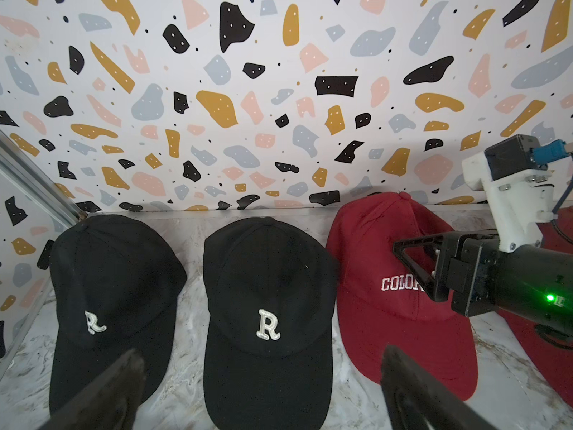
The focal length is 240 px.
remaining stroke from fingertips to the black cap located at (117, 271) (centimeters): 18.8
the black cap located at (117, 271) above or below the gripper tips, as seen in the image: above
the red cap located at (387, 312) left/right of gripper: right
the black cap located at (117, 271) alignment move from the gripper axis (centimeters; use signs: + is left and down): [18.3, 10.2]
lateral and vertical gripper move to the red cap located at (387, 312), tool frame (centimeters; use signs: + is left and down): [-15.8, 13.8]
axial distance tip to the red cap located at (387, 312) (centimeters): 15.6
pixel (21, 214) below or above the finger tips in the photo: above
